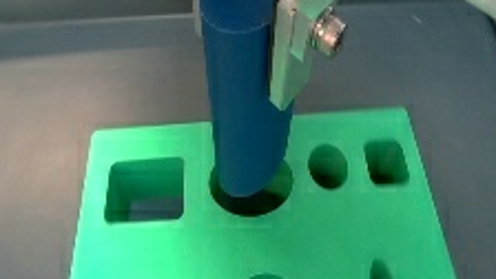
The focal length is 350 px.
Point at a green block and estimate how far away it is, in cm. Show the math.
Position in the image: (158, 262)
Edge pixels: (74, 256), (448, 256)
Span in pixels = 448 - 74 = 374 px
True span ~ 23.0 cm
Distance from the camera = focal length * true span / span in pixels = 350 * 23.0 / 374 = 21.5 cm
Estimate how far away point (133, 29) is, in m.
0.365
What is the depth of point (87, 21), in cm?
37.3
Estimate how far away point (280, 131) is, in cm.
17.3
